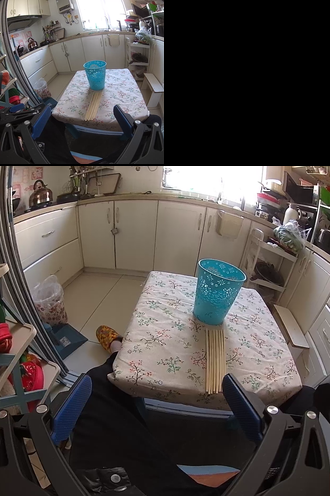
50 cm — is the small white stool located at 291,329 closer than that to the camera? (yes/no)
No

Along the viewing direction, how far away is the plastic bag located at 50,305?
76.5 cm, roughly.

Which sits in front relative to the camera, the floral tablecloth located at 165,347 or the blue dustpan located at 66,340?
The nearer one is the floral tablecloth.

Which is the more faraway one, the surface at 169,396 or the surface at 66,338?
The surface at 66,338 is deeper.

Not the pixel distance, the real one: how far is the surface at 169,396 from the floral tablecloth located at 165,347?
Around 11.6 cm, point to point.

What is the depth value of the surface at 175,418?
I'd say 64.2 cm.

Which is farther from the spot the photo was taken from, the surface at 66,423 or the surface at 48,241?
The surface at 48,241 is more distant.

